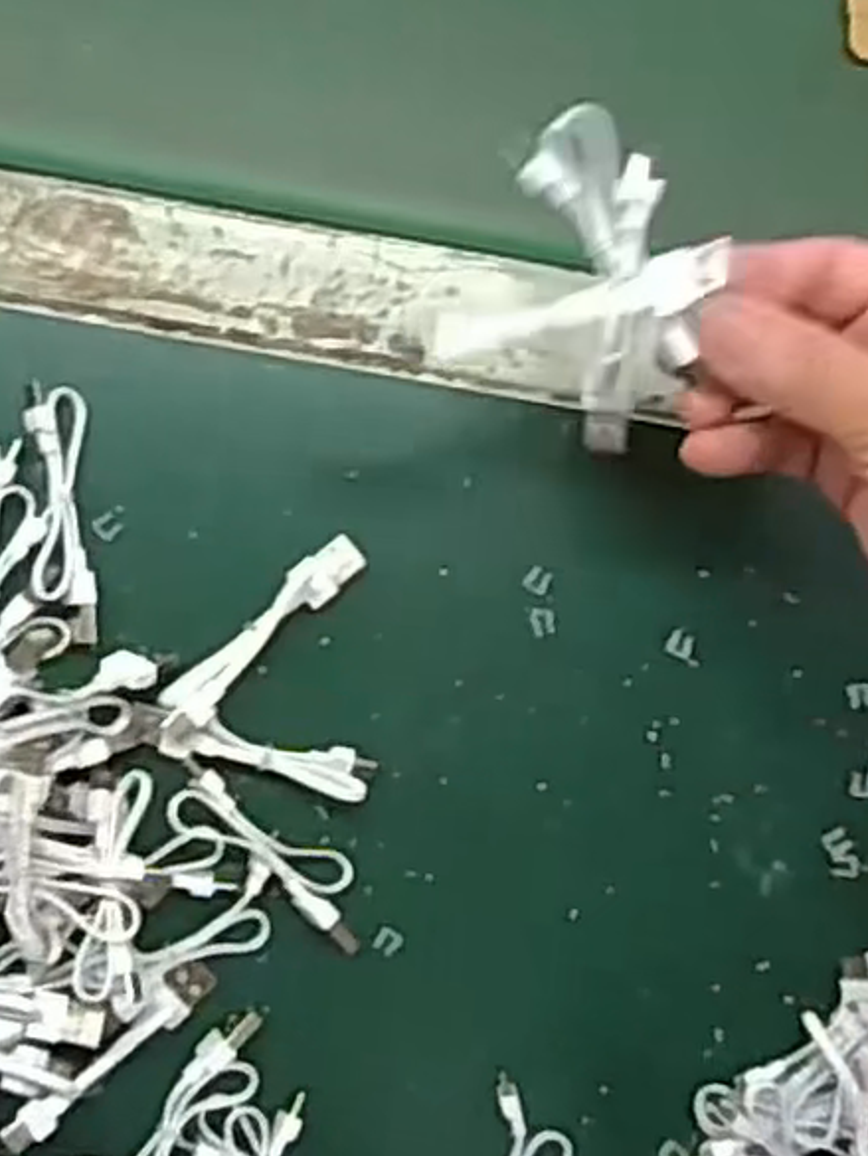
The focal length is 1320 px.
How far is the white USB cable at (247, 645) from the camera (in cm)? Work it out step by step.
Edge pixels: (176, 714), (355, 544)
Physical size ≈ 7.6 cm
Size in pixels = sqrt((355 - 176)^2 + (714 - 544)^2) = 247 px
Distance = focal length * physical size / size in pixels = 1320 * 7.6 / 247 = 40.6 cm
